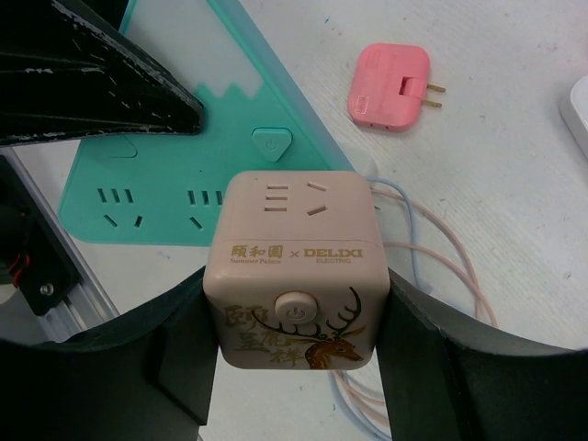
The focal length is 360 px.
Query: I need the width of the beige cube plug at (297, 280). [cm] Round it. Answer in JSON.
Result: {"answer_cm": 5}
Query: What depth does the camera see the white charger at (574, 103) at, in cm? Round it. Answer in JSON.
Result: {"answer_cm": 23}
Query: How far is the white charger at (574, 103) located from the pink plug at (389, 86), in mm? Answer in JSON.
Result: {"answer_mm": 124}
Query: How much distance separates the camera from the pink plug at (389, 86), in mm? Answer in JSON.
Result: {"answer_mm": 283}
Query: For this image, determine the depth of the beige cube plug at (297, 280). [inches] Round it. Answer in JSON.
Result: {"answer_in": 4}
